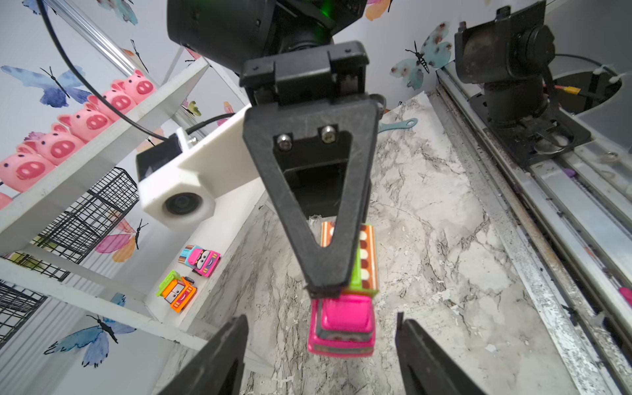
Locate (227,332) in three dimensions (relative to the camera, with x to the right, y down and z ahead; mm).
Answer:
(-33, 44, 80)

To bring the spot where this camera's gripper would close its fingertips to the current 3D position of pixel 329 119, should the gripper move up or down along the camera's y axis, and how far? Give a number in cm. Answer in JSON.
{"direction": "up", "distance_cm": 8.2}

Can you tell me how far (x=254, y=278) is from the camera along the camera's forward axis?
0.509 meters

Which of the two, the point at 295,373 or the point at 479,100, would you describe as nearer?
the point at 295,373

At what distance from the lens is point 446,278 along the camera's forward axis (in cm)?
27.1

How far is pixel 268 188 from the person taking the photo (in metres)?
0.091

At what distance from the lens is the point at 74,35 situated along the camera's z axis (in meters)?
0.584

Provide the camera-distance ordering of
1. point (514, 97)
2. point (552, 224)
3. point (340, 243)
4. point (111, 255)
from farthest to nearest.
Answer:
1. point (111, 255)
2. point (514, 97)
3. point (552, 224)
4. point (340, 243)

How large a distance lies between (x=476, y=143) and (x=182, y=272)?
0.503 meters

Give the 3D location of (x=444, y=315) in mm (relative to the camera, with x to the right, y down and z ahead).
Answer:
(140, 120, 248)

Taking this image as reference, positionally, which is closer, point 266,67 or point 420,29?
point 266,67

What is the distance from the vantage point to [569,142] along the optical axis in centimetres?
26.9

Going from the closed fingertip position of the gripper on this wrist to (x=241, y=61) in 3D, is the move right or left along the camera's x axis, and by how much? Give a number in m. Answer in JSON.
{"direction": "left", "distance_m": 0.049}

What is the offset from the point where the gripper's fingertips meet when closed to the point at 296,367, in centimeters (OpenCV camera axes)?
(-3.2, 17.0, 21.8)

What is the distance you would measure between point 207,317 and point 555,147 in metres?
0.690

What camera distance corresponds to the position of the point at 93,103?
22.2 cm

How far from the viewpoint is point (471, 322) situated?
0.230 m

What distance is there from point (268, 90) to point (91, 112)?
0.782ft

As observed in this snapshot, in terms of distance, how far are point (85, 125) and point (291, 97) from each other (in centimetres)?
24.5

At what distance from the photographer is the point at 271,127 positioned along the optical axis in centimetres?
9.3

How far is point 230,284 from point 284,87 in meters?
0.559

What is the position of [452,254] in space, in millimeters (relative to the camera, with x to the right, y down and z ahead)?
(170, 64, 284)

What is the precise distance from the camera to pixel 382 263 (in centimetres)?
33.6

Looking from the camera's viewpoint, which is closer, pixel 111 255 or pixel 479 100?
pixel 479 100

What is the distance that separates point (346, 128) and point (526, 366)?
0.827ft

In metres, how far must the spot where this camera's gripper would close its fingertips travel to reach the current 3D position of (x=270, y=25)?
0.155

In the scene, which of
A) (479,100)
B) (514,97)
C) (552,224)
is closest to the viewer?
(552,224)
